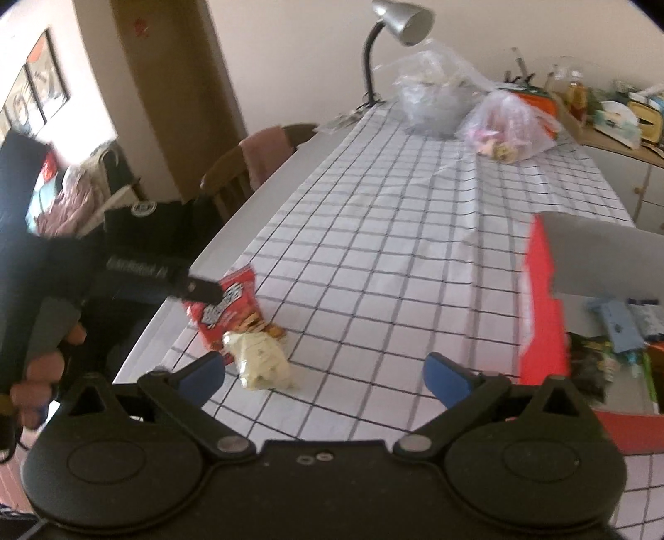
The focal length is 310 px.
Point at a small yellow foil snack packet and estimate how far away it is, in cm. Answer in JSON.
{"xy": [264, 368], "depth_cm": 27.6}
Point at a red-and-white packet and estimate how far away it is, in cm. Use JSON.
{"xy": [238, 314], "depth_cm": 33.3}
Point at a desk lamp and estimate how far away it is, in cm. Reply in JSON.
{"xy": [409, 23], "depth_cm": 56.1}
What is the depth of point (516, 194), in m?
0.463
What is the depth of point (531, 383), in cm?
20.7
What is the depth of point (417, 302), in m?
0.347
